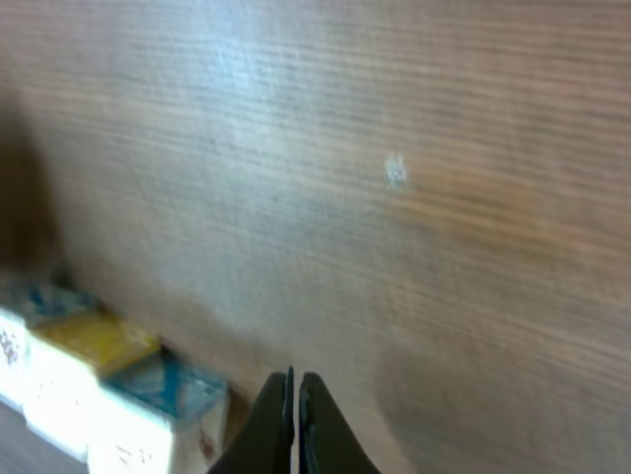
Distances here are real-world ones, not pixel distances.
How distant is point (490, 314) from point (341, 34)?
0.269ft

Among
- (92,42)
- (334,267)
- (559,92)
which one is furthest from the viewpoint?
(92,42)

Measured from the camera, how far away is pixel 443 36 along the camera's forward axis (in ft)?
0.345

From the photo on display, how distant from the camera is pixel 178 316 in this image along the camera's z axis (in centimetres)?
14.2

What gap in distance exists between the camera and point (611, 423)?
10.1 centimetres

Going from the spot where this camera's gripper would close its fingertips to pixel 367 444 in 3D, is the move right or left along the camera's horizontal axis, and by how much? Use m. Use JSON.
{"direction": "right", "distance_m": 0.020}

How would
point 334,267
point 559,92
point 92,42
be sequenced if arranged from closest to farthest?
1. point 559,92
2. point 334,267
3. point 92,42

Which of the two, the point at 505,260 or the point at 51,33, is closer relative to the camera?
the point at 505,260

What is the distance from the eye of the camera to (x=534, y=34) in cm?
9.9

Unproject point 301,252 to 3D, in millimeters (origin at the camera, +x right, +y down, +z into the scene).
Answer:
(-4, 4, 124)

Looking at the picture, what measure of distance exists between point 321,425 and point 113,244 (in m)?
0.113

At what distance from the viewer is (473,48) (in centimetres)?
10.3

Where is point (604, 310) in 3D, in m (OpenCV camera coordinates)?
(0.066, 0.017, 0.099)

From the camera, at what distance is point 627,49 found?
0.093 meters

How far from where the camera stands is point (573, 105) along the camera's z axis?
97 millimetres

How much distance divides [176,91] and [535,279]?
0.116 meters

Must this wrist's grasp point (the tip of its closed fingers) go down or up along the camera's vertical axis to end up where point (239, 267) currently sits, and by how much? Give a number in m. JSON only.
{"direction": "up", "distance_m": 0.025}

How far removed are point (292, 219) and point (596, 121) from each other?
0.252 feet

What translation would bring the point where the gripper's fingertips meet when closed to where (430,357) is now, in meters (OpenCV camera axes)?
(0.035, -0.003, 0.019)

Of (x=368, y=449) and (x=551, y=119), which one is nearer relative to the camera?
(x=551, y=119)

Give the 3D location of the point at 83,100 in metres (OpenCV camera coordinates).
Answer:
(-0.083, -0.049, 0.148)

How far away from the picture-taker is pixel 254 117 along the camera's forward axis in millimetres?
125

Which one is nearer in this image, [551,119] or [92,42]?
[551,119]

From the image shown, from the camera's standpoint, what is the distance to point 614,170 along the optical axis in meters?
0.096

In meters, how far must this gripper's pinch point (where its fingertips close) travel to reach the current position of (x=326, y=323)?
0.031
